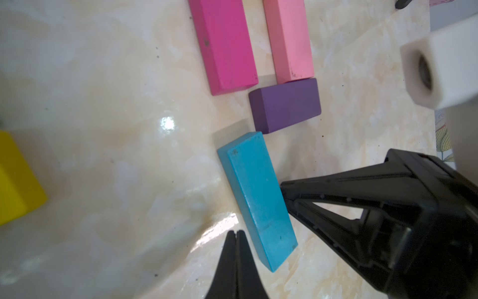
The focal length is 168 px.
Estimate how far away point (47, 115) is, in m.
0.070
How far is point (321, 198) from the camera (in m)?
0.111
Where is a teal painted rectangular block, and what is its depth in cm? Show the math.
Location: (256, 196)
Edge pixels: (240, 210), (281, 194)
Apparent span = sqrt((281 - 240)^2 + (210 - 194)^2) = 44 px
Actual span ≈ 3.0 cm
Distance = focal length * actual span / apparent span = 168 * 3.0 / 44 = 11.5 cm
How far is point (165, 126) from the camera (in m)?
0.093
